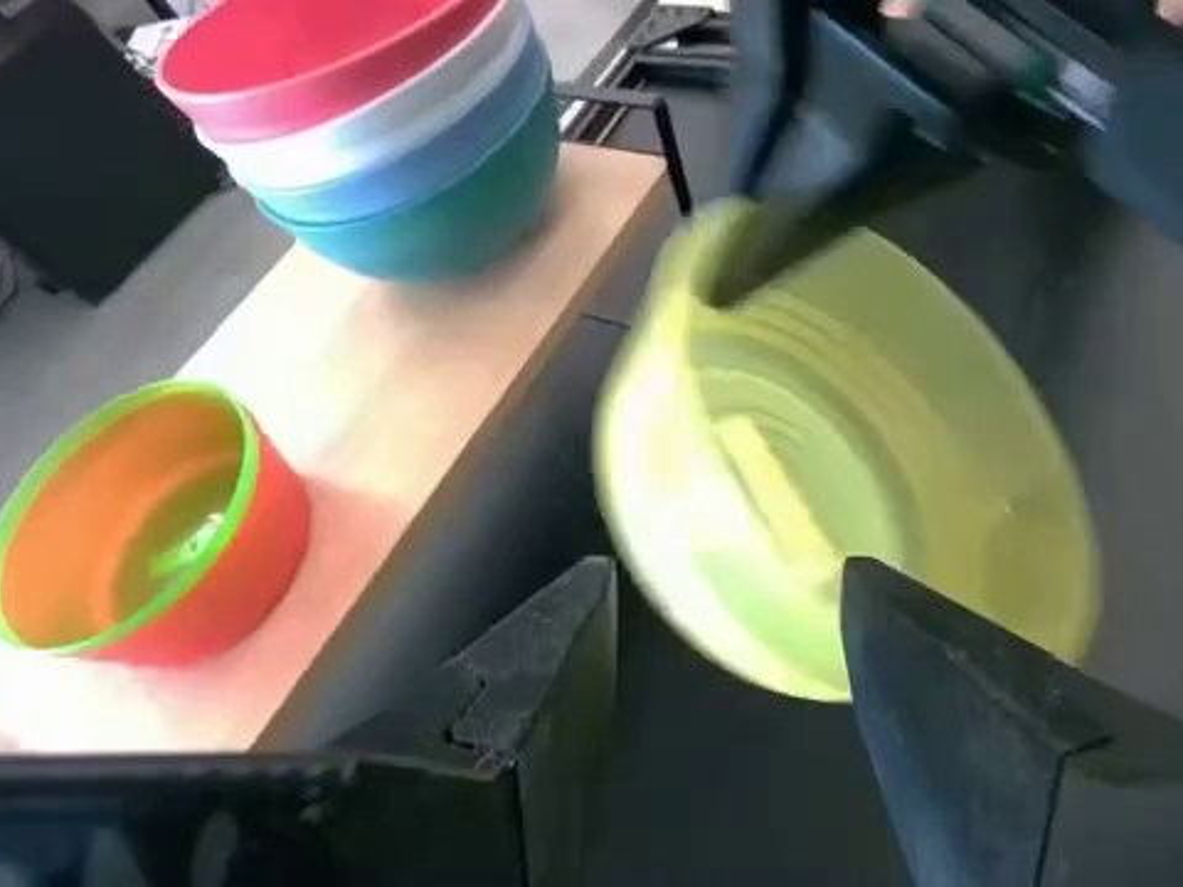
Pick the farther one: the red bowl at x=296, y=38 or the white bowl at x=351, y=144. red bowl
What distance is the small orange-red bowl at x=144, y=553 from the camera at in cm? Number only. 33.8
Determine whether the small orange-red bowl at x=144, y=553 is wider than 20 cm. No.
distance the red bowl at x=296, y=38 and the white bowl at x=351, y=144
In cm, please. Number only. 12.8
